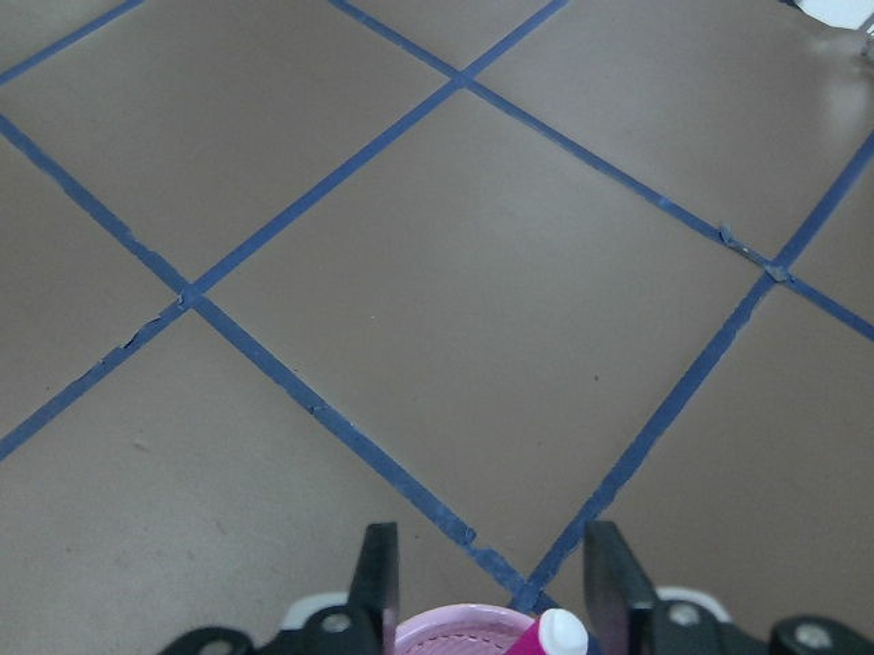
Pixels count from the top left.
**Question:** Tell me how to nudge the arm so it's aiming right at the pink pen @ [556, 633]. Answer in centimetres. Round it. Reply in plain English.
**Answer:** The planar move that aligns the end effector with the pink pen @ [556, 633] is 2 cm right and 3 cm down.

